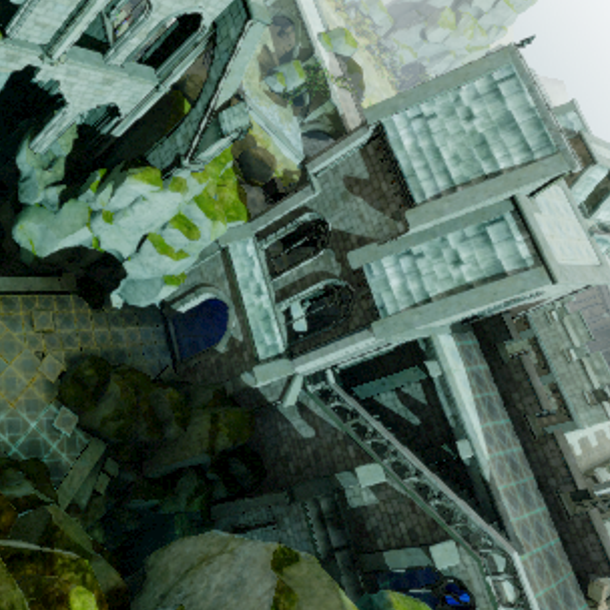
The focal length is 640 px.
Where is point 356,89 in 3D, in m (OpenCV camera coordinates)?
(5.43, -23.26, 67.35)

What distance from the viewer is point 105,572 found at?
18.2 meters

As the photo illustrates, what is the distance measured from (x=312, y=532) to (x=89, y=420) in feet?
35.5

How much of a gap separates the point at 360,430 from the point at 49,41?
20972 millimetres

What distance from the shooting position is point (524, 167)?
2469cm

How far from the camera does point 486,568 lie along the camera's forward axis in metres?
26.1

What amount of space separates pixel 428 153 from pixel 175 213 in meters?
11.5

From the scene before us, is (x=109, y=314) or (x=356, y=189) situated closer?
(x=356, y=189)

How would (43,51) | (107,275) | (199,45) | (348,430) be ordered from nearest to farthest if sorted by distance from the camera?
(43,51), (199,45), (348,430), (107,275)

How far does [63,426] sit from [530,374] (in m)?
20.9

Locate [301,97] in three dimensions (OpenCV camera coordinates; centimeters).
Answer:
(-31, -2101, 6269)

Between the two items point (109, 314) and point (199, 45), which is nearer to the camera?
point (199, 45)

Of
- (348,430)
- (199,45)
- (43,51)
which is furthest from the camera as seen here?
(348,430)

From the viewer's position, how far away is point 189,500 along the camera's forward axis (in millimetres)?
31332

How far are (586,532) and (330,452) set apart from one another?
10553 mm

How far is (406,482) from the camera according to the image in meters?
28.0

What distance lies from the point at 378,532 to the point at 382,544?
1.47 feet

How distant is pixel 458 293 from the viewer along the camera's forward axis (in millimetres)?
26275

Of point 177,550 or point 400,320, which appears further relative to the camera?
point 400,320

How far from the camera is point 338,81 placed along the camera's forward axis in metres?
60.5

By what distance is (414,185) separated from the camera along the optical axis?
2575cm

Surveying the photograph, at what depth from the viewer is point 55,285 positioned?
99.1ft

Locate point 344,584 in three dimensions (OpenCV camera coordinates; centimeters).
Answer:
(133, 1110, 2918)
